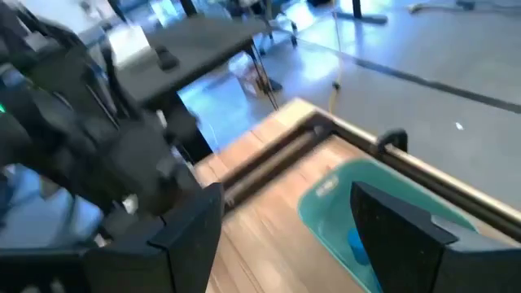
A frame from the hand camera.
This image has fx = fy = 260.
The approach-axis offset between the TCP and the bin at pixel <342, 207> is 296 millimetres.
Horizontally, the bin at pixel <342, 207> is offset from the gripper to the right.
